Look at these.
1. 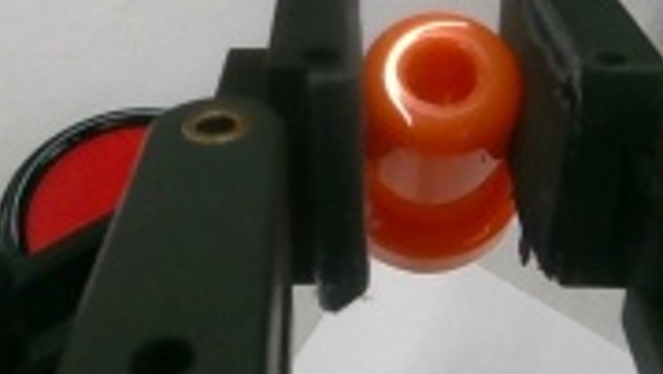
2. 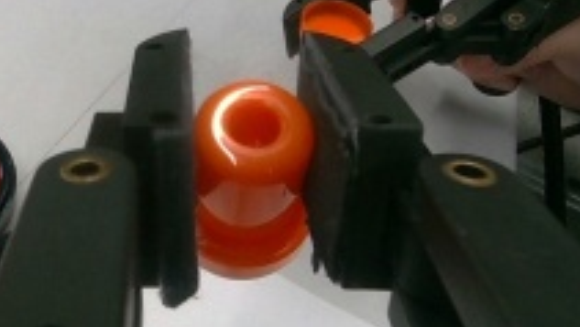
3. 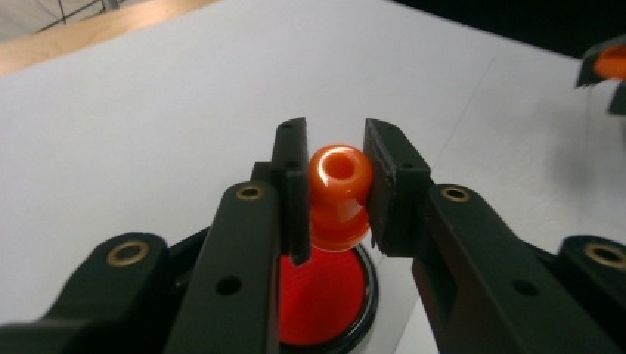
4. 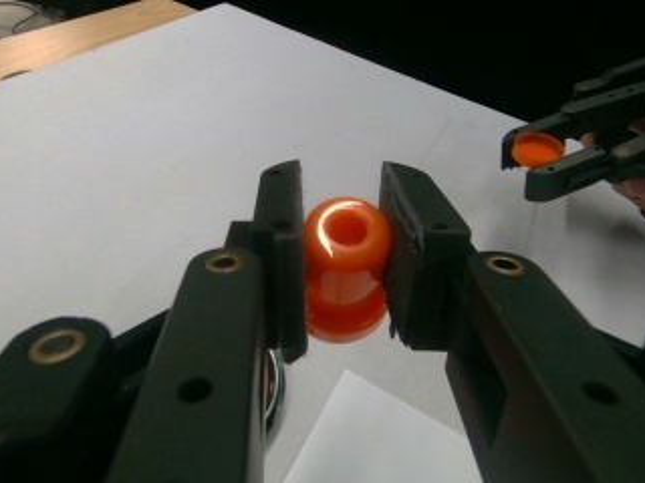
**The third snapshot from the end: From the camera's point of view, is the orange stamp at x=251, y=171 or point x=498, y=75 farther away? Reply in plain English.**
Of the pair point x=498, y=75 and the orange stamp at x=251, y=171, the one farther out is point x=498, y=75.

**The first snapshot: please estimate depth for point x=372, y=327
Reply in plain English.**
The range from the camera to point x=372, y=327 is 0.207 metres.

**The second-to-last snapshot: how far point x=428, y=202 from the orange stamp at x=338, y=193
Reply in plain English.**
Between point x=428, y=202 and the orange stamp at x=338, y=193, the distance is 0.028 metres.

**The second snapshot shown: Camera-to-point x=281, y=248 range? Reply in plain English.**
The z-distance from the camera to point x=281, y=248 is 0.102 metres.

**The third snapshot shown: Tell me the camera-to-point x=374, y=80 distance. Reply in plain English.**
Point x=374, y=80 sits 0.288 metres from the camera.

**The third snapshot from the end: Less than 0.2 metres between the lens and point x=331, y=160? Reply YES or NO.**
YES

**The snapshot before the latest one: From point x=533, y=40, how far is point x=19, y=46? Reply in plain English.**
Point x=19, y=46 lies at a distance from point x=533, y=40 of about 0.594 metres.

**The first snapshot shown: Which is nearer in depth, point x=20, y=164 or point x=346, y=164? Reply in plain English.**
Looking at point x=20, y=164 and point x=346, y=164, what sits nearer the lens is point x=346, y=164.

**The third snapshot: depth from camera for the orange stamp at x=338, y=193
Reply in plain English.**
The orange stamp at x=338, y=193 appears at a camera distance of 0.093 metres.

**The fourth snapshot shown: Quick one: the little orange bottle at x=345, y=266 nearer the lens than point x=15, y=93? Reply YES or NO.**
YES

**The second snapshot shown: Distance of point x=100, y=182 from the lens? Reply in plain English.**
The camera sees point x=100, y=182 at a depth of 0.070 metres.

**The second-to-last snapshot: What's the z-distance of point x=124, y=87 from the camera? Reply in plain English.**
Point x=124, y=87 is at a depth of 0.242 metres.

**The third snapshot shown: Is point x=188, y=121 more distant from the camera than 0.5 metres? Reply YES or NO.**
NO

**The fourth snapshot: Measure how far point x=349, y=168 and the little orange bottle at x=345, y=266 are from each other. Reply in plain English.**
Going straight from point x=349, y=168 to the little orange bottle at x=345, y=266 covers 0.245 metres.

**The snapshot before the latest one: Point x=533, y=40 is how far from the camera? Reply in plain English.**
Looking through the camera, point x=533, y=40 is about 0.421 metres away.

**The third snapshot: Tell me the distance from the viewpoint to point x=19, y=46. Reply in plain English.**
The z-distance from the camera to point x=19, y=46 is 0.312 metres.

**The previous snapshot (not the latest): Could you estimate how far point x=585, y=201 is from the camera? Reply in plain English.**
Point x=585, y=201 lies at roughly 0.208 metres from the camera.

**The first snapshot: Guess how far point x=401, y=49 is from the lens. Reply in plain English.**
The distance from the camera to point x=401, y=49 is 0.098 metres.

